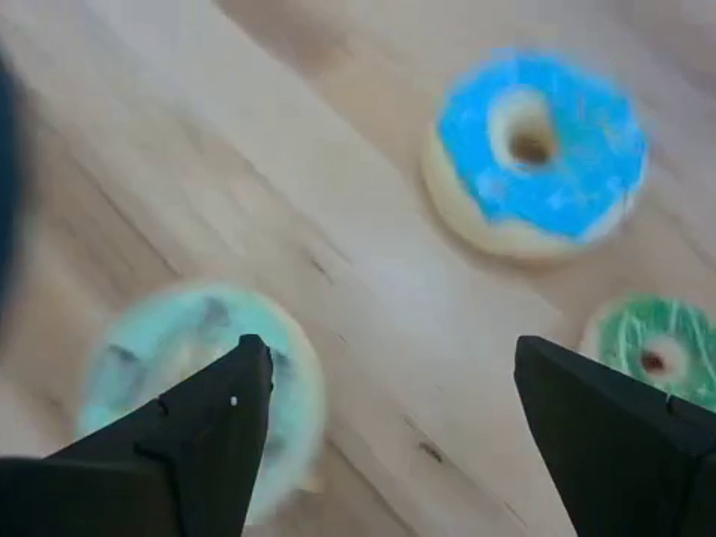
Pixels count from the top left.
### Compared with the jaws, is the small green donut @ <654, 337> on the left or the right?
right

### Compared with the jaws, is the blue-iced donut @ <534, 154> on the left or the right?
right

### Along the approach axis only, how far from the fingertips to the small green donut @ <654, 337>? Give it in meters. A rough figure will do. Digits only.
0.05

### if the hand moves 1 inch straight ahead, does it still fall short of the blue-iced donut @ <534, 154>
Yes

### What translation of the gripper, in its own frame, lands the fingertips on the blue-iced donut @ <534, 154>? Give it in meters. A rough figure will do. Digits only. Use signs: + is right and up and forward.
[0.06, 0.03, 0.09]

